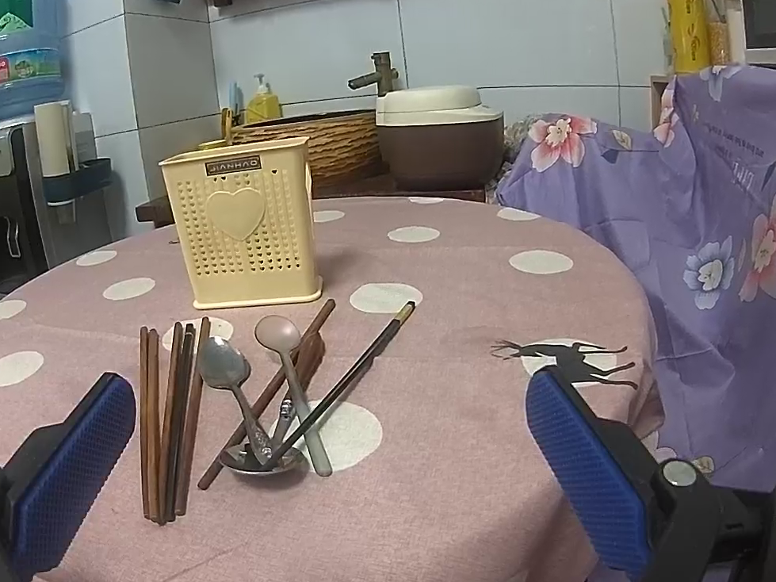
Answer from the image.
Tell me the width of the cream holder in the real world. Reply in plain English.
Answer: I'd say 132mm.
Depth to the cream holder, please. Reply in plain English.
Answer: Approximately 456mm.
